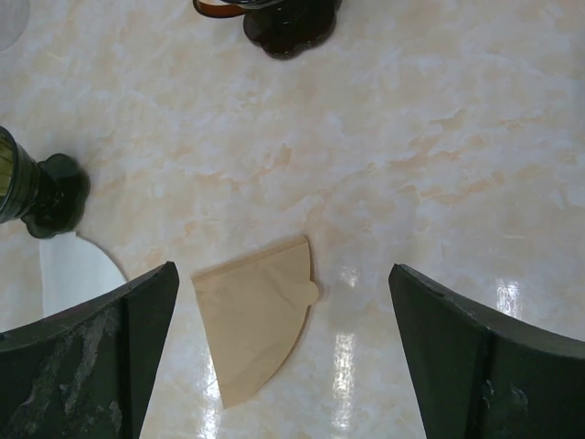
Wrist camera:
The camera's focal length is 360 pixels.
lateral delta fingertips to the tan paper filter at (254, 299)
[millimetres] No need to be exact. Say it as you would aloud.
left: twenty-eight millimetres
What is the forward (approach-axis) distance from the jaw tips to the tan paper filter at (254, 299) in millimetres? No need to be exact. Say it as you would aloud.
sixty-six millimetres
